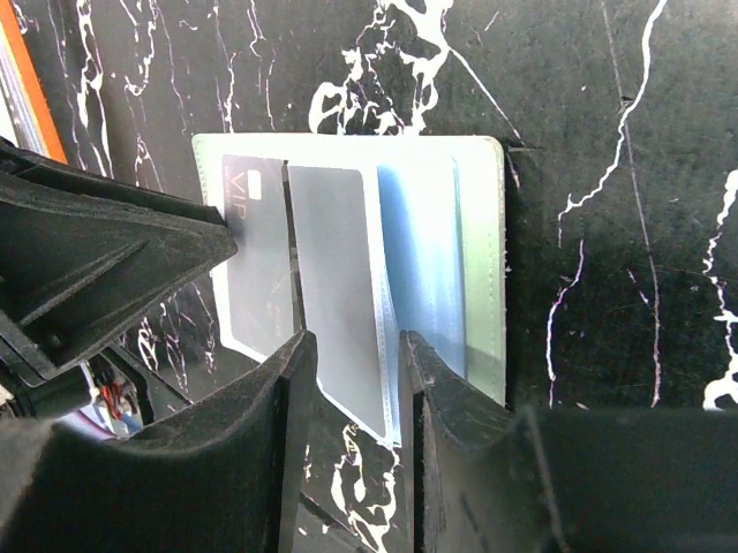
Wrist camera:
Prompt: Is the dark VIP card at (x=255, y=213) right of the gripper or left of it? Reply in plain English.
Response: For alignment with the dark VIP card at (x=255, y=213), the direction of travel is left.

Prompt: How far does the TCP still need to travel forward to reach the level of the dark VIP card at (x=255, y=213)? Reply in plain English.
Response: In the gripper's forward direction, the gap from the tips to the dark VIP card at (x=255, y=213) measures 6.6 cm.

